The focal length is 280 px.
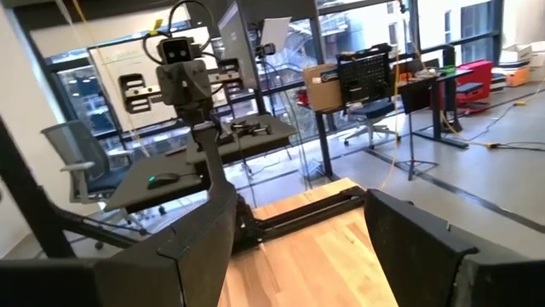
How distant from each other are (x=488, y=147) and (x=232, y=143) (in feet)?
9.34

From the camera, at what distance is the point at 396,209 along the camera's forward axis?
84 mm

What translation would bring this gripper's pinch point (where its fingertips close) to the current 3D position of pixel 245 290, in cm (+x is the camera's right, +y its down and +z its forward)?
(-7.7, 26.6, 46.1)

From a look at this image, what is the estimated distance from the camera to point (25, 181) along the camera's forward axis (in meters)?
0.53

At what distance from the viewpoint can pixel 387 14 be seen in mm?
3766

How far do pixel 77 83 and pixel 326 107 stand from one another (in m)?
2.75

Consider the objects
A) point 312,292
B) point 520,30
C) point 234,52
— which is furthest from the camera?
point 520,30

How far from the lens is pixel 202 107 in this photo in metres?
0.48

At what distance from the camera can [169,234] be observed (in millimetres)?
68

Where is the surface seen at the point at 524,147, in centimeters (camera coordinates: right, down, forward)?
(233.9, -4.8, 259.7)

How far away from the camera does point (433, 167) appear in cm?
264.0

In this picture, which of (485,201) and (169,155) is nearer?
(169,155)

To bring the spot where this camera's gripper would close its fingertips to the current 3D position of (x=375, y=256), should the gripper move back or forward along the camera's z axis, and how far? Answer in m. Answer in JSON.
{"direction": "forward", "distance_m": 0.471}

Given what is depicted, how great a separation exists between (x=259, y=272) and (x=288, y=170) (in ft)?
8.52

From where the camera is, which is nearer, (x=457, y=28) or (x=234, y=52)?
(x=234, y=52)

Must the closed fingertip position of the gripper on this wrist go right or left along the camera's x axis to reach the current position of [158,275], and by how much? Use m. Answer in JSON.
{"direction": "left", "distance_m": 0.032}

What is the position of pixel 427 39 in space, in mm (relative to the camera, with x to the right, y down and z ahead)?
(2298, -1736, 4196)

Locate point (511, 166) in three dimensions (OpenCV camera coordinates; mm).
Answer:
(2003, 117, 2345)

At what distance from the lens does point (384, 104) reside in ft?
11.00

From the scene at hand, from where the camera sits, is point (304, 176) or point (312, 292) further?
point (304, 176)

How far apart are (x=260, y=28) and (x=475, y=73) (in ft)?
9.77

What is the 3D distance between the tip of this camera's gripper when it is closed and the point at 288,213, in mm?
696

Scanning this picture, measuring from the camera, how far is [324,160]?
2866mm

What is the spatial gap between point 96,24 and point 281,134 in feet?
9.51

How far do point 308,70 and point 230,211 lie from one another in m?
2.43

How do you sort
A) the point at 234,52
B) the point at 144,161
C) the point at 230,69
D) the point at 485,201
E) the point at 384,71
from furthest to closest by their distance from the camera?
the point at 384,71 → the point at 485,201 → the point at 144,161 → the point at 234,52 → the point at 230,69

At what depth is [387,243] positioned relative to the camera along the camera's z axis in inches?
3.42
